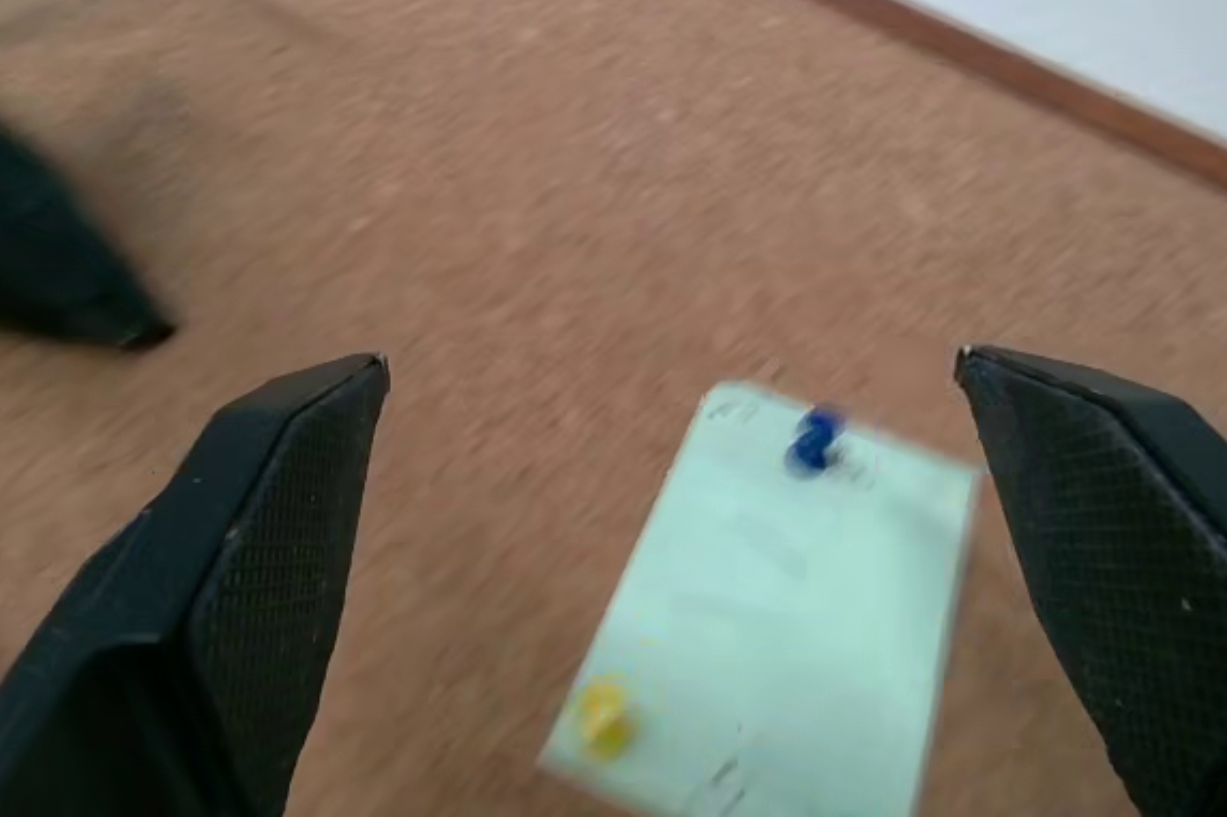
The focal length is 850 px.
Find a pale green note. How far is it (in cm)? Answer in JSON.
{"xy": [775, 633], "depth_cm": 13.2}
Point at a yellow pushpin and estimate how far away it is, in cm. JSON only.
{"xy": [603, 708], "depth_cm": 12.5}
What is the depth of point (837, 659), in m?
0.130
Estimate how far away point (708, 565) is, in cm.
14.0
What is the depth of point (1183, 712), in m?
0.064
